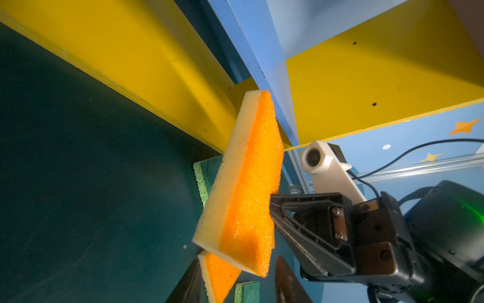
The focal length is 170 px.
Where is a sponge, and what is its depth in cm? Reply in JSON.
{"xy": [243, 183], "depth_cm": 9.8}
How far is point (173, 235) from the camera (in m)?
0.21
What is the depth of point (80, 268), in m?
0.13
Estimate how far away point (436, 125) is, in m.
0.55
